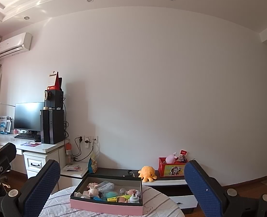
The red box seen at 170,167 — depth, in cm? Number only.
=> 145.1
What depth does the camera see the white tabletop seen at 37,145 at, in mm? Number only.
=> 1231
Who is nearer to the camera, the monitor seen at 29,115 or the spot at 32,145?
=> spot at 32,145
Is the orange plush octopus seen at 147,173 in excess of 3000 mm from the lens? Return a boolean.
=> false
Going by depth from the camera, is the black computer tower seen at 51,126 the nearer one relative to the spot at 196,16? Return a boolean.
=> true
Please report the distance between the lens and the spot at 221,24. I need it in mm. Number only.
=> 1747
